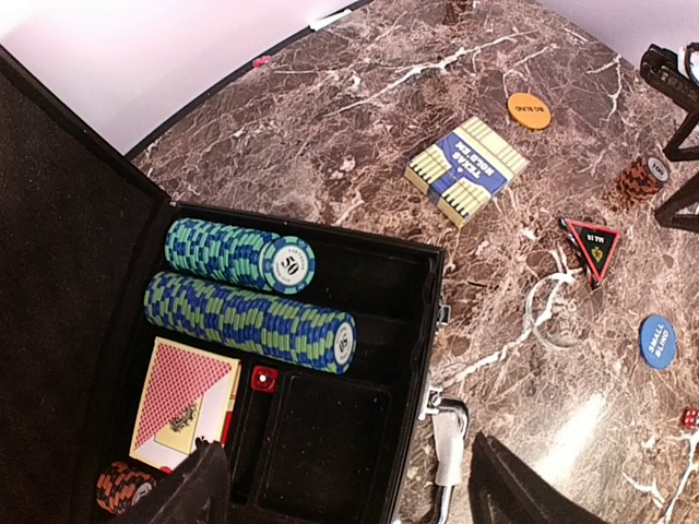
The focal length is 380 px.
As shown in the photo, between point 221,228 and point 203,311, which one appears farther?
point 221,228

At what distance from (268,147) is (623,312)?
34.8cm

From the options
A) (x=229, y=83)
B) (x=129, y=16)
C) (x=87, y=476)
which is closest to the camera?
(x=87, y=476)

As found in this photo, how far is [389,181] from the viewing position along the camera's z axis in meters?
0.307

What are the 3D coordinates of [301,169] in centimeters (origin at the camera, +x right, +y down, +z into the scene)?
(-3.3, -8.0, 31.4)

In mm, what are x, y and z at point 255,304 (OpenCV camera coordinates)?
(-53, 25, 228)

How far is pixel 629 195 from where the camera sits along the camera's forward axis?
292mm

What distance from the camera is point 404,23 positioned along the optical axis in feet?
1.278

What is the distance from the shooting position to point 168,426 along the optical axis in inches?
8.53

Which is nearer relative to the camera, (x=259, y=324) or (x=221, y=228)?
(x=259, y=324)

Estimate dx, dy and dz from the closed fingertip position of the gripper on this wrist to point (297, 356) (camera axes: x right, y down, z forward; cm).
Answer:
(-2.8, 0.2, 13.0)

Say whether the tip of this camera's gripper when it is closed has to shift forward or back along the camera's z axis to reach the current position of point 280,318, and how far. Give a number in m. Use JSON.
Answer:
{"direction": "forward", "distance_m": 0.132}

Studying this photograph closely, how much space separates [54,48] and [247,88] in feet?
0.655

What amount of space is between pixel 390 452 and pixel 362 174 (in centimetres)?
21.6

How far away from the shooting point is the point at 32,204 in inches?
6.59

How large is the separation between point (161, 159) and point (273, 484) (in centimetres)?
29.8

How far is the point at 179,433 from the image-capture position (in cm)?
21.5

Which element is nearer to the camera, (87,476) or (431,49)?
(87,476)

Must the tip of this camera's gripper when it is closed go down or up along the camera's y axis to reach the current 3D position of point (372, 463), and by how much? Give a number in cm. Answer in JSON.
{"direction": "down", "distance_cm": 7.5}

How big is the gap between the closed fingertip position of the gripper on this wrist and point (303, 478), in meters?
0.159

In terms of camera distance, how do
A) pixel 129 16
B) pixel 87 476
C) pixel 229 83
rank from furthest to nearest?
pixel 229 83, pixel 129 16, pixel 87 476

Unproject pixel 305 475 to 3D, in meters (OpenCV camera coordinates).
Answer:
(-0.023, 0.141, 0.222)

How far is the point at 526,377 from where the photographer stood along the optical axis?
0.808 ft

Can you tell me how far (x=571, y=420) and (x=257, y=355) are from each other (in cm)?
23.9

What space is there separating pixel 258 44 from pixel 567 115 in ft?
1.165

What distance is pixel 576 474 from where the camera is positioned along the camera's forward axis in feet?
0.709

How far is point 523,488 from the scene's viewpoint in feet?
0.203
